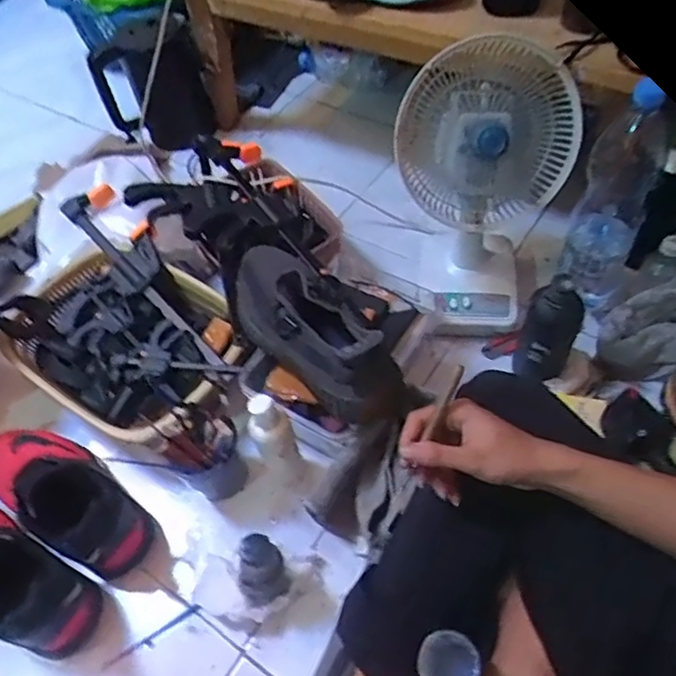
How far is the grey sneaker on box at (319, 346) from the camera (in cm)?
70.6
